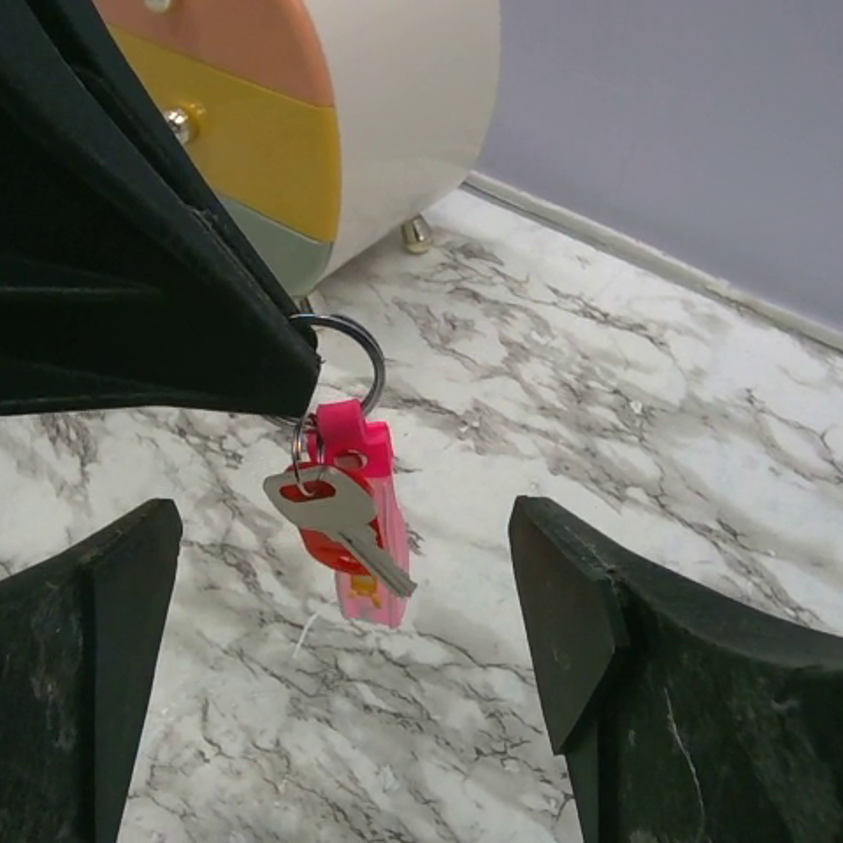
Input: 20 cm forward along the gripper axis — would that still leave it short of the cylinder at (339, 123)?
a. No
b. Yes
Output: b
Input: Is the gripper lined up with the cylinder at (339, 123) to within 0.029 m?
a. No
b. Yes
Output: a
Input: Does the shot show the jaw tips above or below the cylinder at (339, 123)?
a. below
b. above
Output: a
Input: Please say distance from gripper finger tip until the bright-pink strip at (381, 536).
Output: 1.9 cm
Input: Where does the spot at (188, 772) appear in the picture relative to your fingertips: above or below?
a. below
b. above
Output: a
